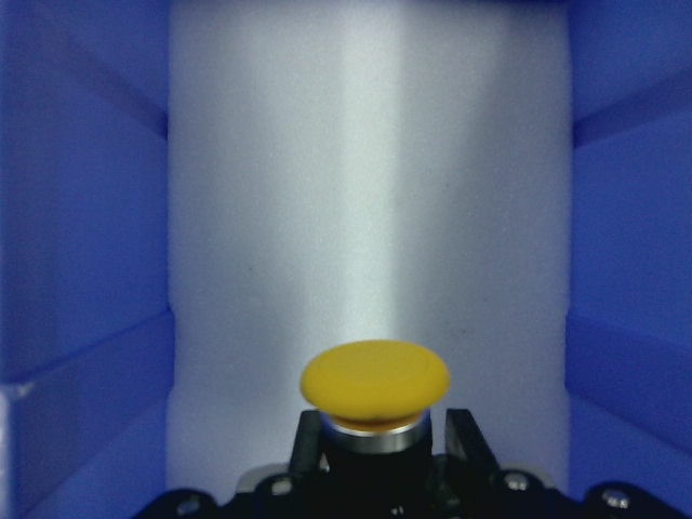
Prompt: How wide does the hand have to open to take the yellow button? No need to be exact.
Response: 4 centimetres.

